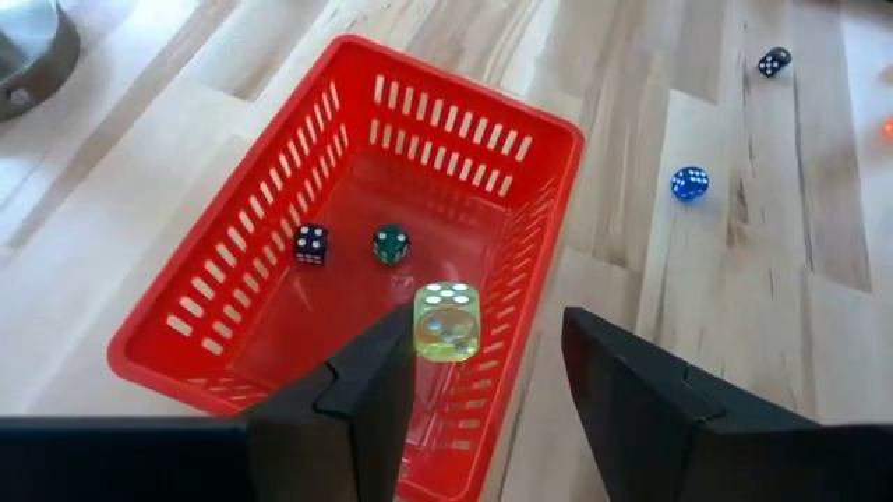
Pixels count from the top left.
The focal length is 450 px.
The real-world distance between the yellow-green die located at (447, 320) and the red basket located at (349, 222) is approximately thirteen centimetres.
Of the red basket located at (349, 222) and the yellow-green die located at (447, 320), the one farther from the camera is the red basket.
